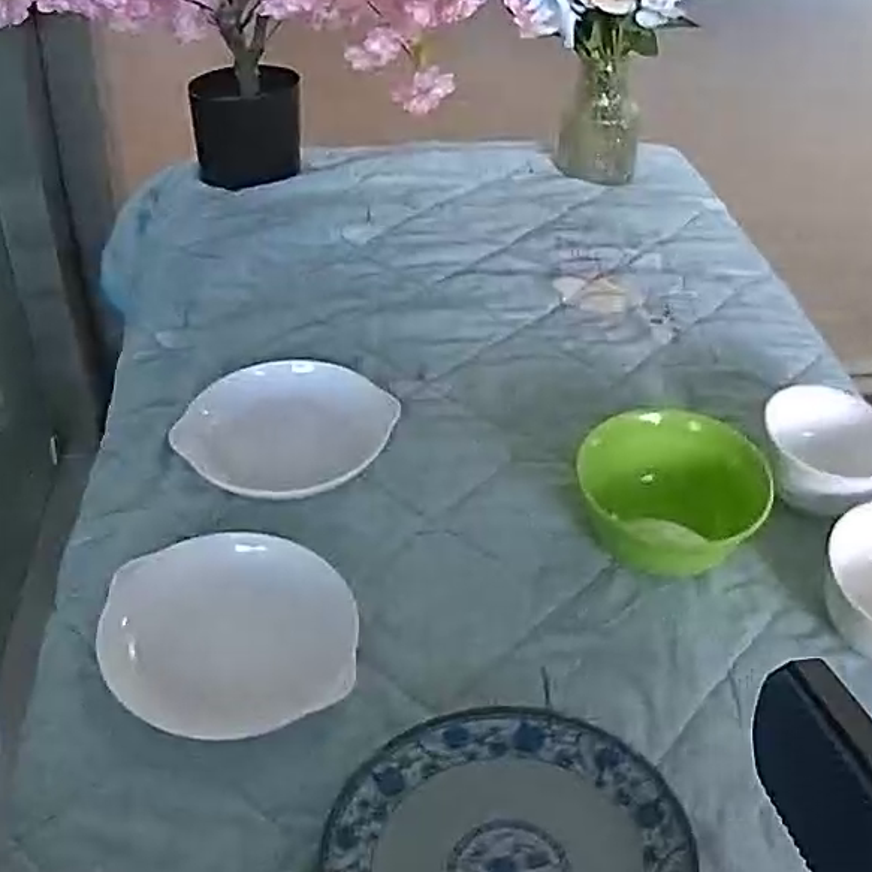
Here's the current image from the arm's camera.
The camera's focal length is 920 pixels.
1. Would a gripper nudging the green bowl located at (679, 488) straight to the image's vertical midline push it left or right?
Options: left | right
left
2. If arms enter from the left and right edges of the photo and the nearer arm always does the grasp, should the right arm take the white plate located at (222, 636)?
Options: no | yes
no
